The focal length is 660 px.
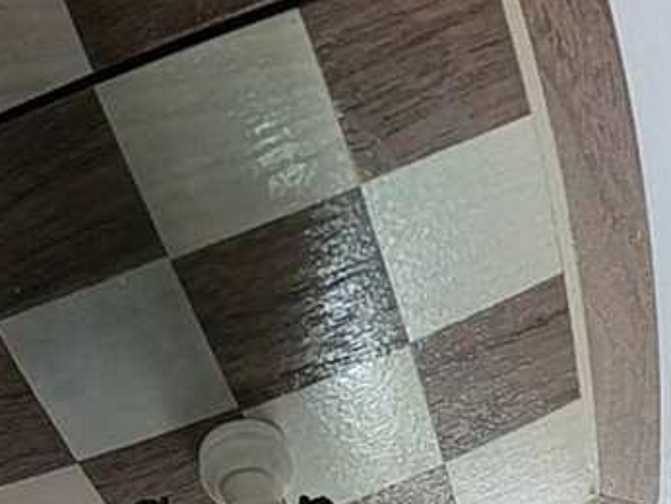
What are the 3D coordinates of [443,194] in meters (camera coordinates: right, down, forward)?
(0.017, -0.009, 0.104)

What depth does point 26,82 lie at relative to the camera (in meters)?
0.08

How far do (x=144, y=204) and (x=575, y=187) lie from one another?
2.81 inches

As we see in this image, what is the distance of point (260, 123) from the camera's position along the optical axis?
93 millimetres

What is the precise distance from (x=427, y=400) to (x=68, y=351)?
63 mm

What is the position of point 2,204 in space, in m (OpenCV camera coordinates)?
(-0.048, -0.006, 0.088)

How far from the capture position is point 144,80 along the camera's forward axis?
0.284ft

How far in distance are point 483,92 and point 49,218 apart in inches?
2.70

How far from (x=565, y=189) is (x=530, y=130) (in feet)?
0.04

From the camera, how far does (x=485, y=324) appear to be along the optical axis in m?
0.11

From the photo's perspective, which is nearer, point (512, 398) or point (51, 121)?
point (51, 121)

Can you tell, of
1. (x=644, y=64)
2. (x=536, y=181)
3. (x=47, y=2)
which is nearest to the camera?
(x=47, y=2)

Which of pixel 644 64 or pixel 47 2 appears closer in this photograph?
pixel 47 2

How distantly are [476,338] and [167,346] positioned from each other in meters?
0.05

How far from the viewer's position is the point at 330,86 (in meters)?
0.09

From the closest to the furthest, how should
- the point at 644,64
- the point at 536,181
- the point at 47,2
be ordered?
the point at 47,2 < the point at 536,181 < the point at 644,64

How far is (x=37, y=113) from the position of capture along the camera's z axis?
0.277 feet

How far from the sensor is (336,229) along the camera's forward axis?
0.332 feet

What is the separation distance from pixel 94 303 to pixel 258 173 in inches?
1.27

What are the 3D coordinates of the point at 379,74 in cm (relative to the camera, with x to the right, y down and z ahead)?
(0.7, -2.6, 9.4)

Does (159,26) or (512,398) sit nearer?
(159,26)

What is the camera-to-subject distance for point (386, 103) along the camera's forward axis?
0.10 meters

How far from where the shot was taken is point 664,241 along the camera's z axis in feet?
0.49
